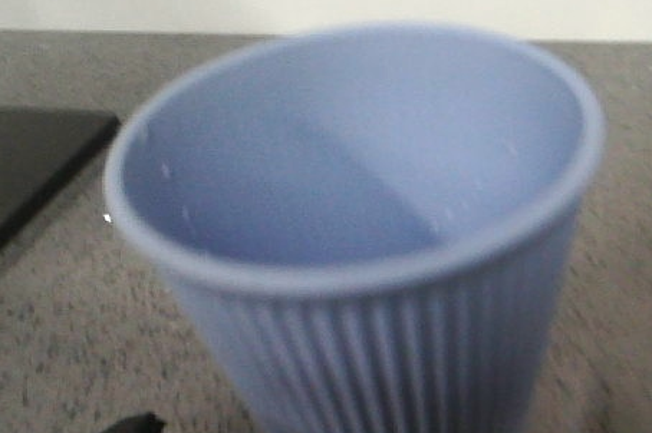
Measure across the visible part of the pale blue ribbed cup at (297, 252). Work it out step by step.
Actual size ≈ 7.6 cm
Edge pixels: (107, 200), (548, 322)
Size in pixels = √((548 - 107)² + (322 - 200)²) = 458 px
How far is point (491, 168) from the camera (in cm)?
15.2
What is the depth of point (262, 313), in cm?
9.5
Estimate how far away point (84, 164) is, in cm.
31.6
